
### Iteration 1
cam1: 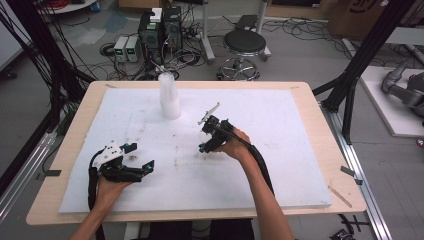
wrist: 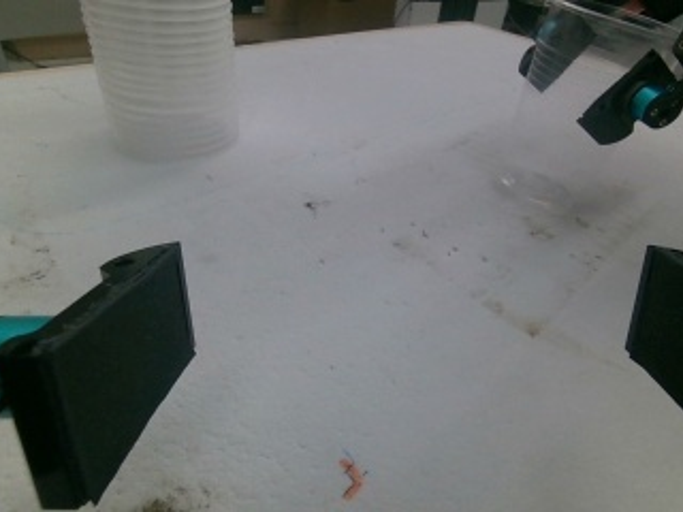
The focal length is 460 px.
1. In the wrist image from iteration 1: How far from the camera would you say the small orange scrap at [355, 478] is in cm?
12.8

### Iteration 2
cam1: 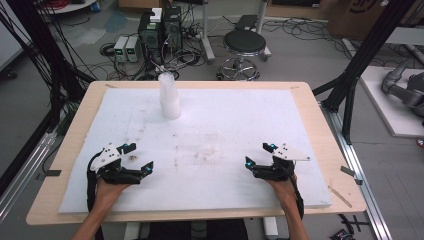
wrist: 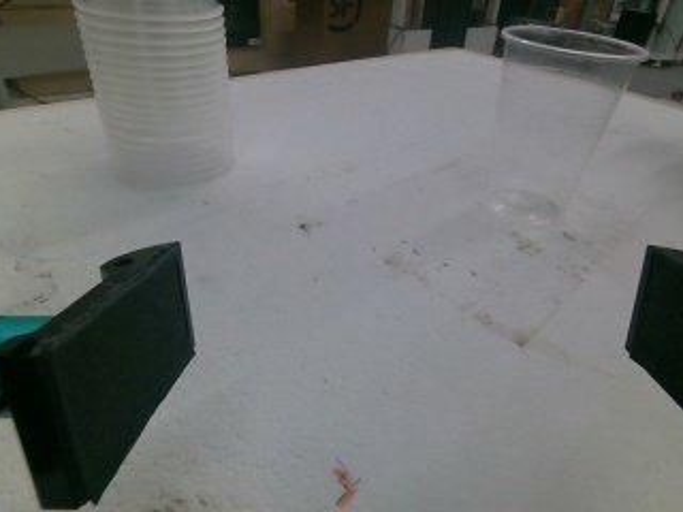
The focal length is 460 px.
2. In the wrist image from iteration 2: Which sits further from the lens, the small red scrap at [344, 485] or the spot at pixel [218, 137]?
spot at pixel [218, 137]
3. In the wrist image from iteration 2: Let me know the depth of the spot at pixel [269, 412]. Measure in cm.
15.1
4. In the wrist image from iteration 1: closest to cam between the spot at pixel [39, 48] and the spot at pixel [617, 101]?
spot at pixel [617, 101]
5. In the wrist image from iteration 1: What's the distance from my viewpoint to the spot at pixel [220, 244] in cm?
20.5
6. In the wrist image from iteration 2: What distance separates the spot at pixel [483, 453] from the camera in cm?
14.2
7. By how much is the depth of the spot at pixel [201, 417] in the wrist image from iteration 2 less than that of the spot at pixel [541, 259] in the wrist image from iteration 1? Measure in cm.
6.6
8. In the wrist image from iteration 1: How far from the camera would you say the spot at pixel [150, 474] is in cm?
12.6
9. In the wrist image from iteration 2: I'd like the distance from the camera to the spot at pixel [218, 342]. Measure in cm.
17.4
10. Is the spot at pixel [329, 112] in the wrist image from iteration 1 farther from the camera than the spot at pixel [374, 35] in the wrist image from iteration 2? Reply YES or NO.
NO
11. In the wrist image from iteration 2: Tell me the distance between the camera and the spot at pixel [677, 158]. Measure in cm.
36.8
